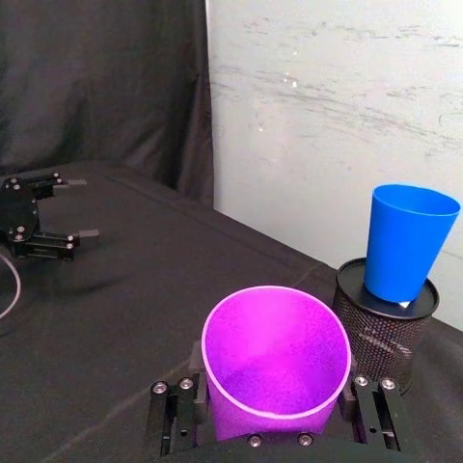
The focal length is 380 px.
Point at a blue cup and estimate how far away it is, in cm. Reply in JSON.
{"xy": [413, 217], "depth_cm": 26.2}
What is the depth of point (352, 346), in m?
0.32
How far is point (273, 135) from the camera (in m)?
0.88
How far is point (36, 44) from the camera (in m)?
0.68
